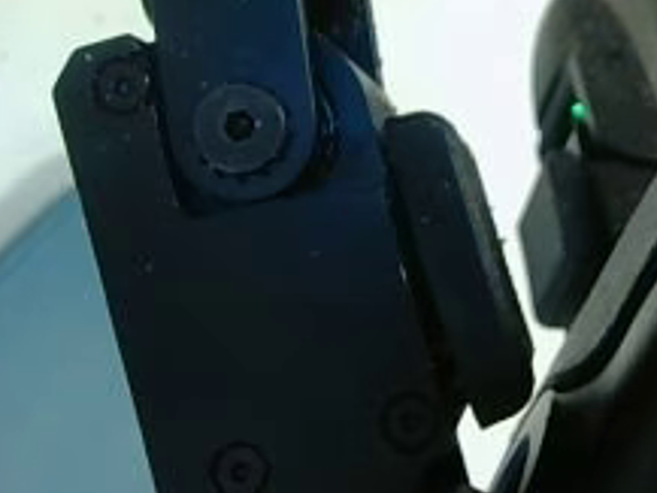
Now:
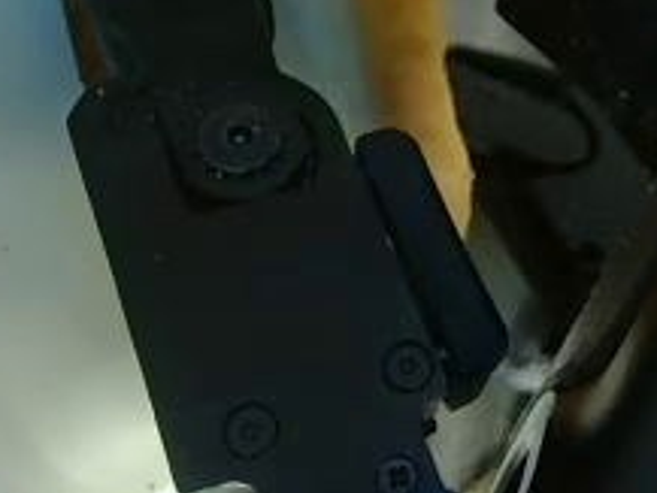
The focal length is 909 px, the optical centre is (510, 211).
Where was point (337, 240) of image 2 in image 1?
moved
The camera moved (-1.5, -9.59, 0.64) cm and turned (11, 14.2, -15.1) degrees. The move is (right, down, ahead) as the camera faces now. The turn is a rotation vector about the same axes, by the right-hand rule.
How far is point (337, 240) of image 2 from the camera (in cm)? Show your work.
In image 1: it moved, so can't triangulate
Depth ≈ 7.7 cm
